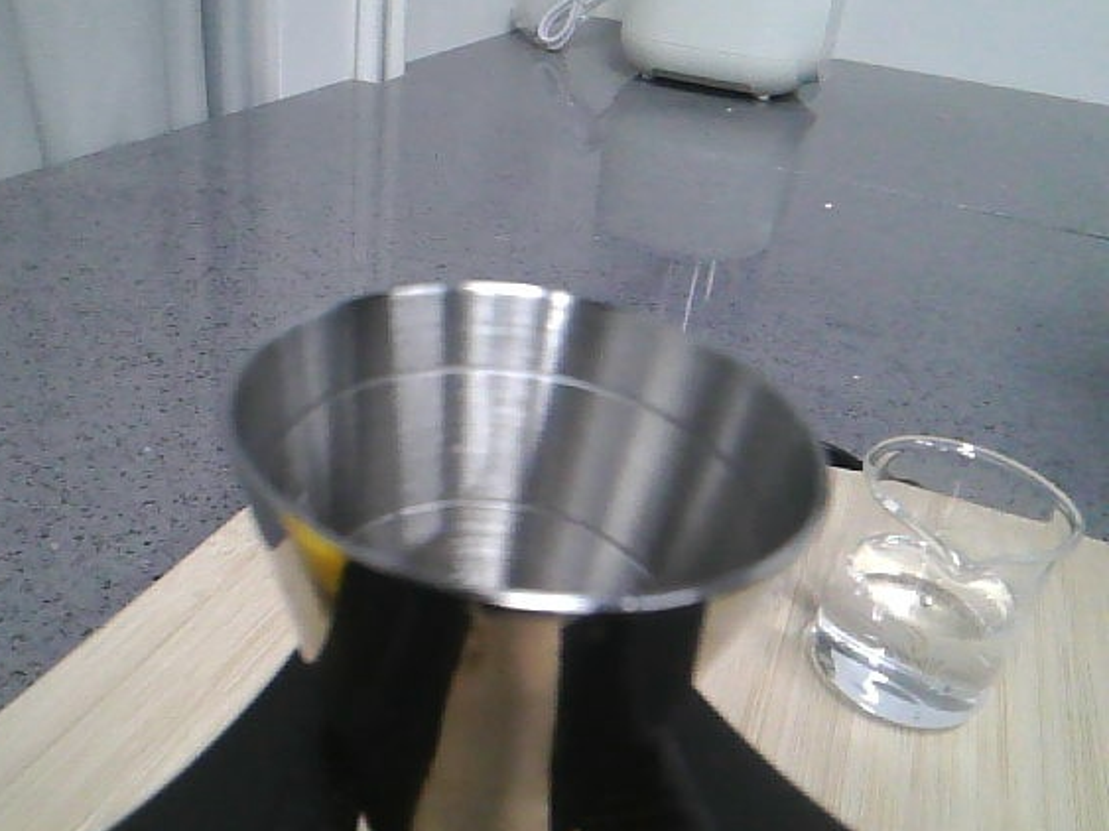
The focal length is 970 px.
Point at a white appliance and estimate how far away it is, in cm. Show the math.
Pixel: (747, 28)
Edge pixels: (623, 30), (834, 30)
Size in the image = 834 - 623 = 211 px
Physical size ≈ 20.2 cm
Distance = focal length * physical size / size in the image = 970 * 20.2 / 211 = 92.9 cm
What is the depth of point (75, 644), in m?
0.269
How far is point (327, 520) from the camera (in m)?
0.093
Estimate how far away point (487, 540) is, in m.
0.102
